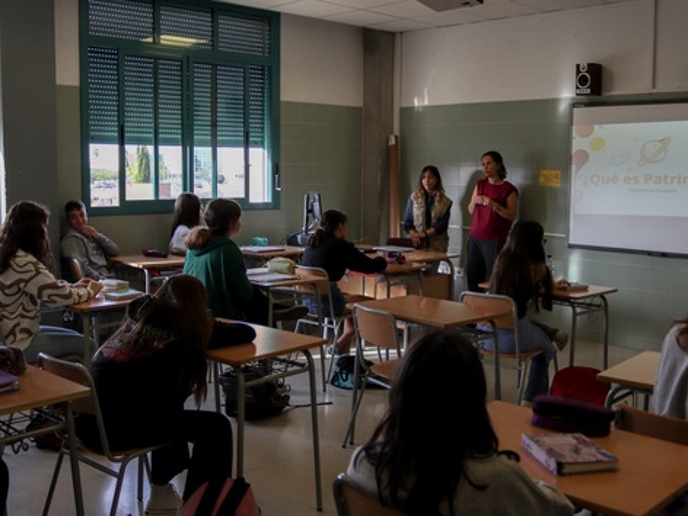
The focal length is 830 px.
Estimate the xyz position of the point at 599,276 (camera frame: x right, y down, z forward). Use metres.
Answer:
(2.25, 0.16, 7.25)

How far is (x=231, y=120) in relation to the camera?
303 inches

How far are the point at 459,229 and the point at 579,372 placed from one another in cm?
423

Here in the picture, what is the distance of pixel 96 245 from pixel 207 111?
5.60 feet

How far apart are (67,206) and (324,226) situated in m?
2.05

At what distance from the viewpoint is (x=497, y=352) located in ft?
14.7

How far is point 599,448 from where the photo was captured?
2.20 metres

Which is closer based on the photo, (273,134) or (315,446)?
(315,446)

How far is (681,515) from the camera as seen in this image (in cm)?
229

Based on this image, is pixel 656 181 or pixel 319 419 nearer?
pixel 319 419

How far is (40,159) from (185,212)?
122 centimetres

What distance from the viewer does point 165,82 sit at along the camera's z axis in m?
7.16

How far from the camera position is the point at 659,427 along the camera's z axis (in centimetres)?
247

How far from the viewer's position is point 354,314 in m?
4.50

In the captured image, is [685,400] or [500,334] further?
[500,334]

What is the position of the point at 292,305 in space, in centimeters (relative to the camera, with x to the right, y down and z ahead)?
(-39, 35, 618)

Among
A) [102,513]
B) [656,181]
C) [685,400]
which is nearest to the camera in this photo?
[685,400]

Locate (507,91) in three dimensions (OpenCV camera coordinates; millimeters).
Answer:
(1547, -1574, 7766)

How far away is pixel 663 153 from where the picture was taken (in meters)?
6.69

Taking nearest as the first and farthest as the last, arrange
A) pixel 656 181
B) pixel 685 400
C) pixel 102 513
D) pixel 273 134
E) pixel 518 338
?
1. pixel 685 400
2. pixel 102 513
3. pixel 518 338
4. pixel 656 181
5. pixel 273 134

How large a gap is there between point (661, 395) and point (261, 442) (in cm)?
248

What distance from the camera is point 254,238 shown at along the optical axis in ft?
25.5

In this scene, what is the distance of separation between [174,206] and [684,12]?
4.53 m
